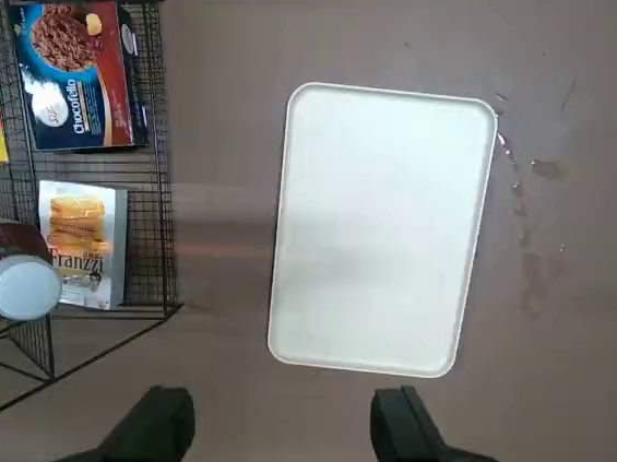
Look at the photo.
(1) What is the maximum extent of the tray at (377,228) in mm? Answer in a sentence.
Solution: Judging from the image, the tray at (377,228) is about 382 mm long.
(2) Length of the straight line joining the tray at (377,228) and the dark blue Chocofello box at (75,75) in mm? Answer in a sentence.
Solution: Taking depth into account, the tray at (377,228) and the dark blue Chocofello box at (75,75) are 404 mm apart.
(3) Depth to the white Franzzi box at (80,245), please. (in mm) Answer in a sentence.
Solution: The depth of the white Franzzi box at (80,245) is 532 mm.
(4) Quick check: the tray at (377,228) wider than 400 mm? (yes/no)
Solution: No.
